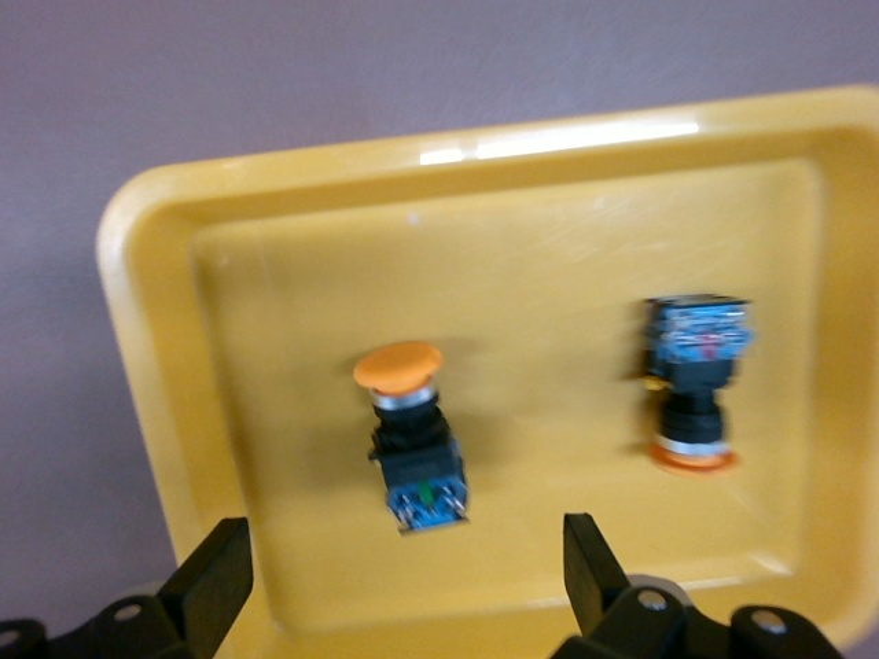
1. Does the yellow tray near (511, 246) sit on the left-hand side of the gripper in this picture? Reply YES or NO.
NO
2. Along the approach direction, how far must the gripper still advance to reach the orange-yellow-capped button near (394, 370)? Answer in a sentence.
The approach depth from the fingertips to the orange-yellow-capped button near (394, 370) is about 0.063 metres.
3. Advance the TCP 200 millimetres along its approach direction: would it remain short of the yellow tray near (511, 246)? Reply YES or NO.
NO
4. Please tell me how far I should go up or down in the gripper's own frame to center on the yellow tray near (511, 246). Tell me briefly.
Shift 0.089 metres up.
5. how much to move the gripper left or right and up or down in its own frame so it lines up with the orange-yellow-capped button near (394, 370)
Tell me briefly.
Shift 0.009 metres left and 0.037 metres up.
